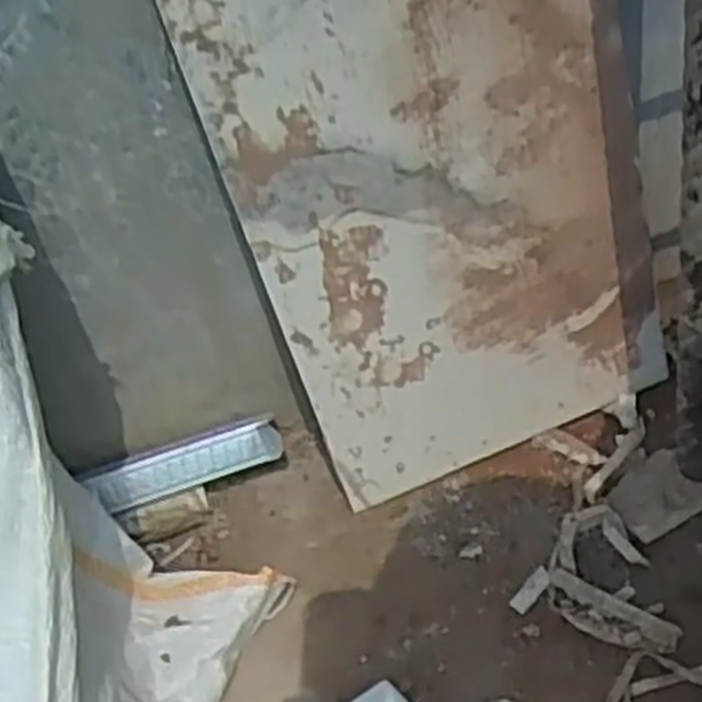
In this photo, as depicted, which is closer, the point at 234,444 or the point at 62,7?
the point at 62,7

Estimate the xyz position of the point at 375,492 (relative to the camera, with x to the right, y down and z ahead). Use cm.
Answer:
(1.8, 10.3, 72.9)

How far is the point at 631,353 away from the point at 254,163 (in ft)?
1.03

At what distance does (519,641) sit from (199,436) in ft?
0.89

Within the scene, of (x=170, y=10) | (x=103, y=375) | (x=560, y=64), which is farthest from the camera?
(x=103, y=375)

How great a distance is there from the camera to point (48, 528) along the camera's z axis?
0.50m

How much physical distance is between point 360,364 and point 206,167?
0.510 ft

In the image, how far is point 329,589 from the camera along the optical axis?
2.257ft

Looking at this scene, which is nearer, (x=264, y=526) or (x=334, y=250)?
(x=334, y=250)

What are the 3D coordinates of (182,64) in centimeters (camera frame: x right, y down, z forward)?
(-9.0, -15.6, 59.3)

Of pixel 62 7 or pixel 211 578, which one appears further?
pixel 211 578

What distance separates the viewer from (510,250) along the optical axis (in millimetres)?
680

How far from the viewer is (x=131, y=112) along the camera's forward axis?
0.62 meters

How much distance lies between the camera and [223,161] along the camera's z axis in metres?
0.61

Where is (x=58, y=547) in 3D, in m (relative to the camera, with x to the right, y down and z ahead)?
(-0.141, 0.097, 0.505)

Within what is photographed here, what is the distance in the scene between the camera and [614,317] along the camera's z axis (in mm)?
726

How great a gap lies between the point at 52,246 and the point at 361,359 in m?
0.20

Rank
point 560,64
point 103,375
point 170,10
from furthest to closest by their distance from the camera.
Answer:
1. point 103,375
2. point 560,64
3. point 170,10

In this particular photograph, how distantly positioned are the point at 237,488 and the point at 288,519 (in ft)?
0.17

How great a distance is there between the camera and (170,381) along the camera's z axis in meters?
0.74

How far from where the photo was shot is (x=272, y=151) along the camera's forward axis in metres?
0.62

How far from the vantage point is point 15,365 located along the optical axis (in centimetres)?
50.1

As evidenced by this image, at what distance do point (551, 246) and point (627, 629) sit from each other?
26.3cm
